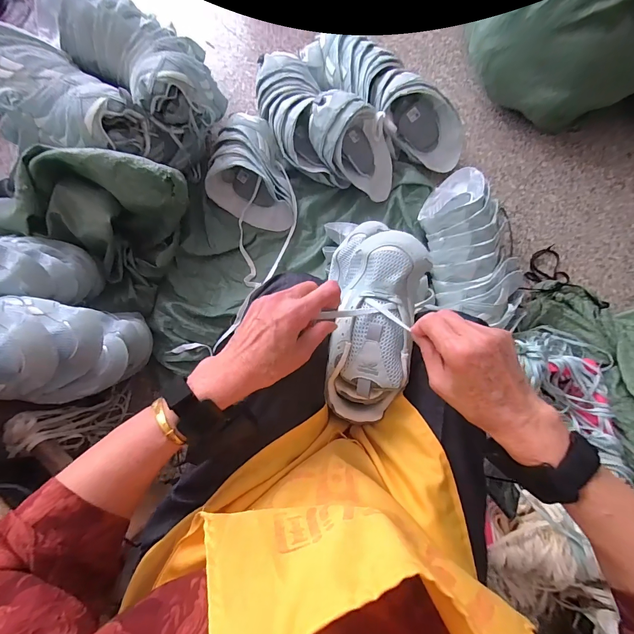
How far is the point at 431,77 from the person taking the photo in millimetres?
1017

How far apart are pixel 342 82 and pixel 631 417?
1.02m

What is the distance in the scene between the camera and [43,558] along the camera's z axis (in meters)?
0.23

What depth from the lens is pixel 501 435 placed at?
11.73 inches

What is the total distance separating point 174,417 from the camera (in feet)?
0.93

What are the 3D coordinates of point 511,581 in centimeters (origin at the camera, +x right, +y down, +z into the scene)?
(40.1, 54.4, 68.6)

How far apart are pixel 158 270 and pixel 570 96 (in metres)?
1.18

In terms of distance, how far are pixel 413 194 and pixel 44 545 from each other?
948mm

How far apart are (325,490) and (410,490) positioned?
9.7cm

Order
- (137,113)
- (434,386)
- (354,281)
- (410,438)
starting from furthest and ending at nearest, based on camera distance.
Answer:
(137,113)
(354,281)
(410,438)
(434,386)

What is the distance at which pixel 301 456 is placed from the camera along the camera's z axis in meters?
0.38

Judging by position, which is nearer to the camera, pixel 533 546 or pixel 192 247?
pixel 533 546

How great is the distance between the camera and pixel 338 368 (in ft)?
1.30

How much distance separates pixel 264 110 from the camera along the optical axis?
2.856 feet

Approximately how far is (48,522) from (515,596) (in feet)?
2.79

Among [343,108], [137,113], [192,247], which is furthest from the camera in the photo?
[192,247]

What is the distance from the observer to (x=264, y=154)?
81.5cm

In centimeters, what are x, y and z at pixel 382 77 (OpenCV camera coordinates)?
(16.5, -60.5, 84.2)

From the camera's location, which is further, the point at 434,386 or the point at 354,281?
the point at 354,281

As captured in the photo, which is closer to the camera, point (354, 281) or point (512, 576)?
point (354, 281)

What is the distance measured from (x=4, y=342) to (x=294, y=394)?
1.438 feet

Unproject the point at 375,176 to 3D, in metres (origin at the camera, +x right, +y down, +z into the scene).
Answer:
(0.157, -0.377, 0.893)

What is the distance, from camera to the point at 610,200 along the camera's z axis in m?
0.93
